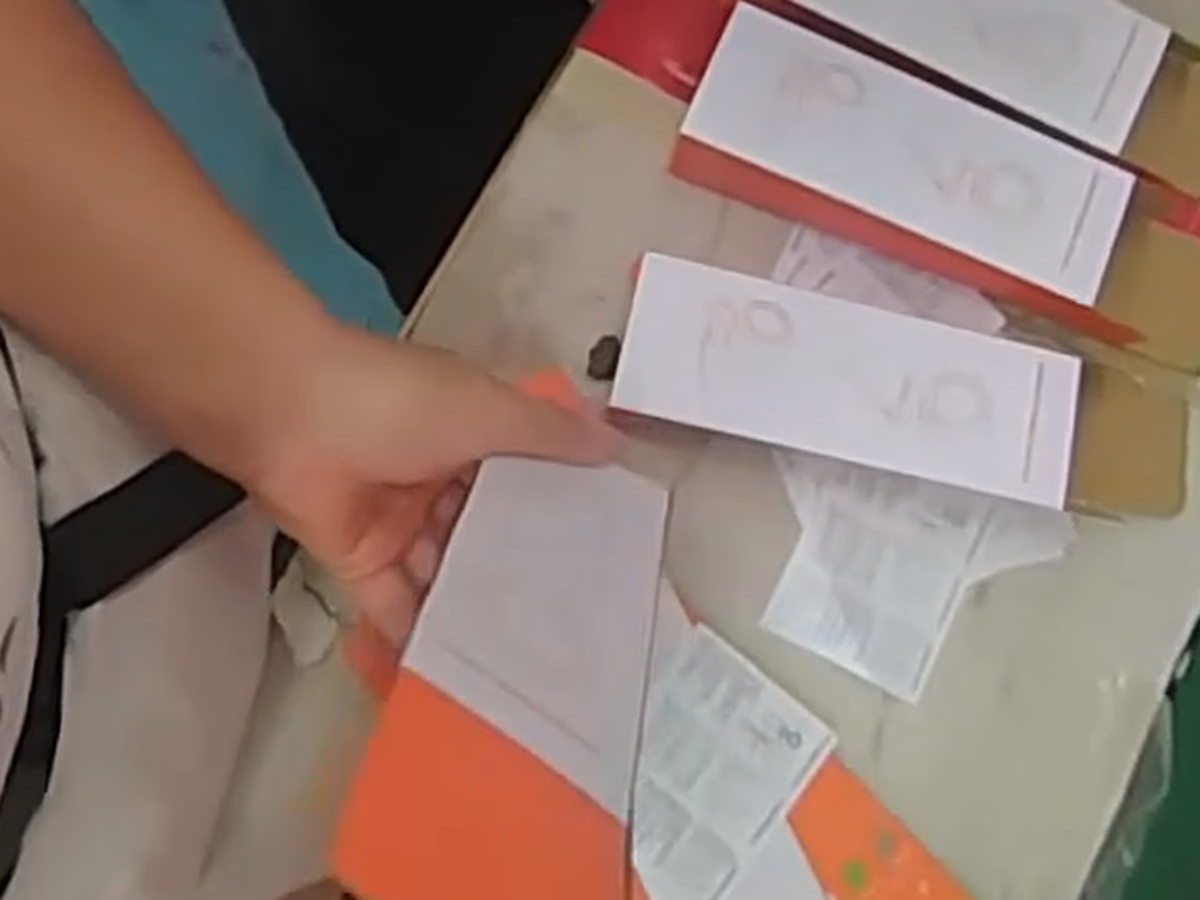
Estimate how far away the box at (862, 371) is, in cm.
53.2
